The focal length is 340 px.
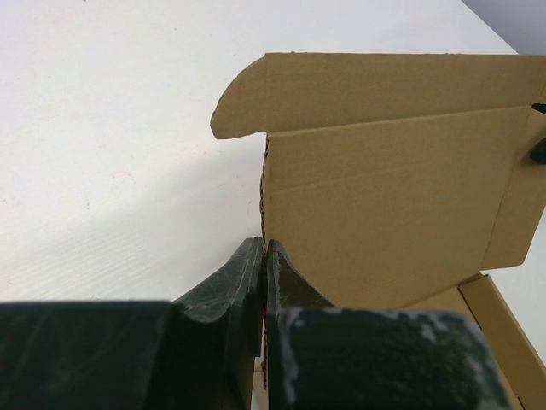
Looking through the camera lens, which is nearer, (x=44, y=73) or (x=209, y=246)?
(x=209, y=246)

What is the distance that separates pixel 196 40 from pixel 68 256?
0.805 ft

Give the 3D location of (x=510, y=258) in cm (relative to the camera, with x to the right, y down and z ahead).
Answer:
(18.0, 3.8, 25.4)

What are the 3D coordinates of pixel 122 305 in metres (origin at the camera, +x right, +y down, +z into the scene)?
(-0.016, 0.010, 0.035)

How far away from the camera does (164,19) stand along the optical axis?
34.4 cm

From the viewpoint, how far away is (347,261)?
0.194 meters

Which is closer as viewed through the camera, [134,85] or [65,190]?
[65,190]

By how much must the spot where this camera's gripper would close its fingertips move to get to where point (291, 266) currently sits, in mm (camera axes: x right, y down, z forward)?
(9, 2, -43)

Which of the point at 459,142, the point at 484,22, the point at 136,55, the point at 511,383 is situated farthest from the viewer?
the point at 484,22

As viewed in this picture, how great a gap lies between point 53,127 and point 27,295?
0.130 metres

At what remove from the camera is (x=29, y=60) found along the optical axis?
277 millimetres

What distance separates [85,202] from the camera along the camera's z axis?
23.7 cm

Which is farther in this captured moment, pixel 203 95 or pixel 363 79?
pixel 203 95

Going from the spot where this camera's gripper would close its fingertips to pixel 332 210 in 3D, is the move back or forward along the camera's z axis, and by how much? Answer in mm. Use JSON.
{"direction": "forward", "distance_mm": 23}

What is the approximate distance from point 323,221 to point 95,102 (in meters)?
0.225

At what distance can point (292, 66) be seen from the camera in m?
0.124

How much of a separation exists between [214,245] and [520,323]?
0.276 m

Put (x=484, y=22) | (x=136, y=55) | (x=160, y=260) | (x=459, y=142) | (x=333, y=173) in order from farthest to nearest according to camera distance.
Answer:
(x=484, y=22) > (x=136, y=55) > (x=160, y=260) > (x=459, y=142) > (x=333, y=173)

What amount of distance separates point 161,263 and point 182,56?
0.210 m

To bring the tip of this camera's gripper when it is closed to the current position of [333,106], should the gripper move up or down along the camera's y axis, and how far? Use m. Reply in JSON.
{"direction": "up", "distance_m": 0.059}

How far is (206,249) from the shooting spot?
245mm

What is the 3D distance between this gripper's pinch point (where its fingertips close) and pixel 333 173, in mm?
47

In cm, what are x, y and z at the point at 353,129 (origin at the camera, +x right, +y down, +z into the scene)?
(3.5, -3.6, 15.3)

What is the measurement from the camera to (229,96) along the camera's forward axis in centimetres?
11.7

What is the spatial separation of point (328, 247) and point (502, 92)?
128 mm

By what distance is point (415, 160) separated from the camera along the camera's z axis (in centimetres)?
18.1

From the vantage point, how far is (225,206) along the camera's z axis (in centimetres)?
26.6
